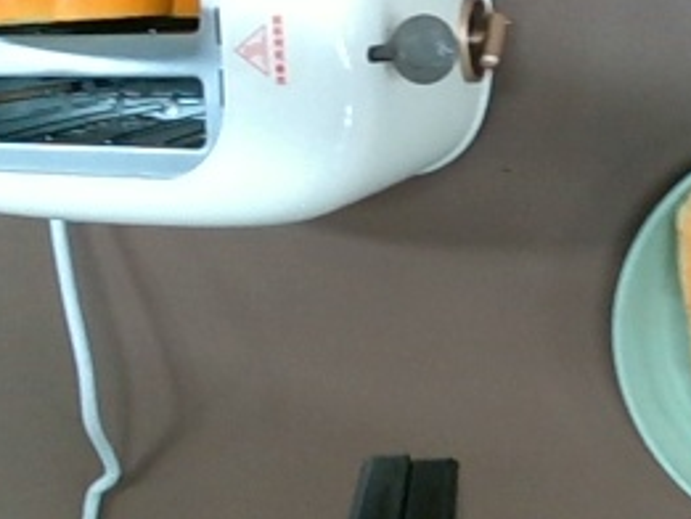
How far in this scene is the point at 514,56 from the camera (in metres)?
0.48

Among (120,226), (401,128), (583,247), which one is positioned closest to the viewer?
(401,128)

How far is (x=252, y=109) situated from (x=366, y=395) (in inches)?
9.41

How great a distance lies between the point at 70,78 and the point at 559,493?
1.019 feet

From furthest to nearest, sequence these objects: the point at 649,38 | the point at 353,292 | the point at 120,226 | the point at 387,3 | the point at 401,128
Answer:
the point at 120,226, the point at 353,292, the point at 649,38, the point at 401,128, the point at 387,3

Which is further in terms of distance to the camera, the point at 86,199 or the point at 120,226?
the point at 120,226

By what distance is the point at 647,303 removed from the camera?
0.47 meters

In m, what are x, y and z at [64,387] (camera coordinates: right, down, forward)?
(-0.163, 0.074, 0.643)

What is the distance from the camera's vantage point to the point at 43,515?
0.67m

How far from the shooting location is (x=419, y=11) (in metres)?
0.38

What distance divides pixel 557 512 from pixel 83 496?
29.4 centimetres

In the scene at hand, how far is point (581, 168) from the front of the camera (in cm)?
47.7

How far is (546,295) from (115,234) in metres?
0.25

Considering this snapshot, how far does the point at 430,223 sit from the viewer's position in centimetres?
51.7

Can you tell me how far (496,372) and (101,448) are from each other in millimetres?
248

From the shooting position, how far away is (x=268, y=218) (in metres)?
0.38

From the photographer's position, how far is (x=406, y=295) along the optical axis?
0.53m

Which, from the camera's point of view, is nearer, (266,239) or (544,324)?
(544,324)

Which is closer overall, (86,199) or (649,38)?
(86,199)

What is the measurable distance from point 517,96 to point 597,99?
1.53 inches

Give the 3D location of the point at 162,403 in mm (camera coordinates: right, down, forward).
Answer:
(-102, 81, 616)

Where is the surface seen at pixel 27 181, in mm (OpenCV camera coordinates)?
(-120, -31, 409)

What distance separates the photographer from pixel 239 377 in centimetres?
58.9
